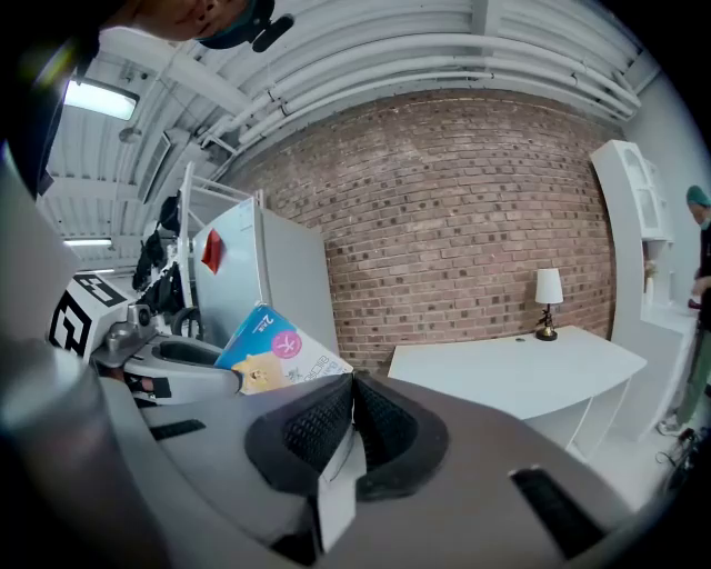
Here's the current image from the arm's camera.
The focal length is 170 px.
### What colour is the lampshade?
The lampshade is white.

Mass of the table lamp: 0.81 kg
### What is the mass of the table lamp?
The table lamp has a mass of 0.81 kg.

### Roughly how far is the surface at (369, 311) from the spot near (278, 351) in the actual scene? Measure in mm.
890

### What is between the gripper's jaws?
A flat, whitish piece of something is between the gripper's jaws.

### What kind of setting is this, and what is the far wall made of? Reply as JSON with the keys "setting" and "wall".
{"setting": "indoor room", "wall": "brick"}

